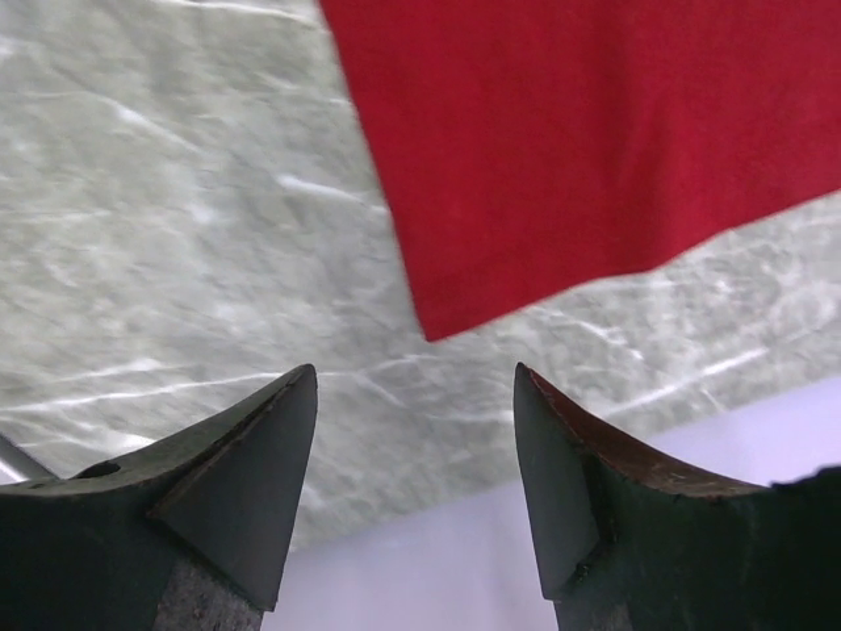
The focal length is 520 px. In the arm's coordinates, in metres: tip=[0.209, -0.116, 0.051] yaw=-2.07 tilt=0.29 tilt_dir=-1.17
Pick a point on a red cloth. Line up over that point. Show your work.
Red cloth: pixel (561, 143)
Where the gripper would land: (394, 290)
Offset right in the image ≈ 0.054 m
Offset up in the image ≈ 0.049 m
Image right, in the arm's axes = (cos(yaw), sin(yaw)) = (cos(-2.07), sin(-2.07)) = (-0.479, -0.878)
Image up, in the arm's axes = (-sin(yaw), cos(yaw)) = (0.878, -0.479)
Move = offset right · image right + offset up · image up = 0.054 · (-0.479, -0.878) + 0.049 · (0.878, -0.479) = (0.017, -0.071) m
Goal = tip + move = (0.209, -0.116) + (0.017, -0.071) = (0.226, -0.187) m
Distance to move = √(0.017² + (-0.071)²) = 0.073 m
Lined up before the move (within 0.02 m)? 0.073 ≥ 0.02, so no
